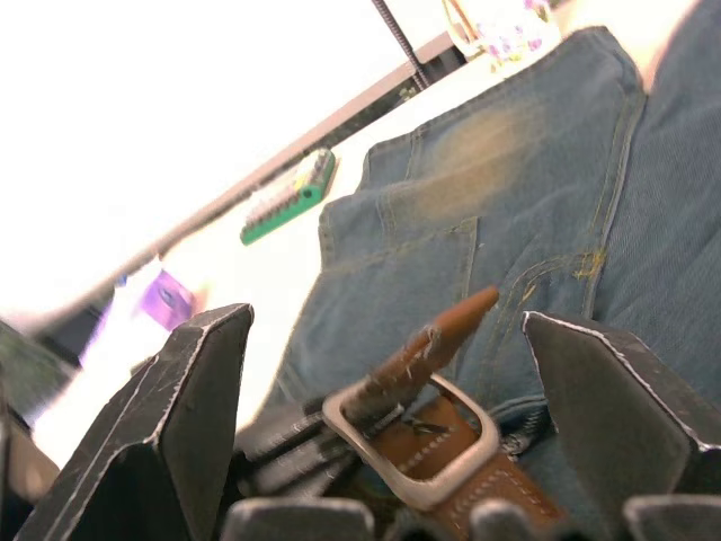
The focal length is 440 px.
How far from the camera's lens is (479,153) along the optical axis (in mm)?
359

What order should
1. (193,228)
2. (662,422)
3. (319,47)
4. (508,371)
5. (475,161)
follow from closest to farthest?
1. (662,422)
2. (508,371)
3. (475,161)
4. (319,47)
5. (193,228)

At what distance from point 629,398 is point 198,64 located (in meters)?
0.84

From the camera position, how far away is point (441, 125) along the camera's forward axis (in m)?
0.44

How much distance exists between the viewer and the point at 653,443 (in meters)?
0.07

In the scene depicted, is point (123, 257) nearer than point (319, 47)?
No

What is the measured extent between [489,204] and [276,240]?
309mm

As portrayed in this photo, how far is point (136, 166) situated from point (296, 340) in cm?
74.5

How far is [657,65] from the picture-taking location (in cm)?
29.5

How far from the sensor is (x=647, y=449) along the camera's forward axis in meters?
0.07

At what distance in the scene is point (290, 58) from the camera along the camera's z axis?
2.346 feet

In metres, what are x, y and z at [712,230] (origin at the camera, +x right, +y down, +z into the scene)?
(0.147, -0.016, 0.182)

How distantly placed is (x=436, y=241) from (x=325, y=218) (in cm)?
17.5

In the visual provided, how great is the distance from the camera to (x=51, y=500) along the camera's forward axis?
0.05 m

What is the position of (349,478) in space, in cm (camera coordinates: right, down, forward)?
(-0.3, 6.8, 14.2)

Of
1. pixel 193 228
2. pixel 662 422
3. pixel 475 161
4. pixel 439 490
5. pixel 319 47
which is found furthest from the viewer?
pixel 193 228

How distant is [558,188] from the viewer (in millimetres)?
262

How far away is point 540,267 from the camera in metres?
0.23

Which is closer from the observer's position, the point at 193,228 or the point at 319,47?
the point at 319,47

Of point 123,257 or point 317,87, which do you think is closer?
point 317,87

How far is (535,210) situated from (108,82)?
850 mm

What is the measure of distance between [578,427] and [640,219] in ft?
0.54

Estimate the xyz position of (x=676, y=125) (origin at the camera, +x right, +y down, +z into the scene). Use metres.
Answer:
(0.169, -0.076, 0.233)
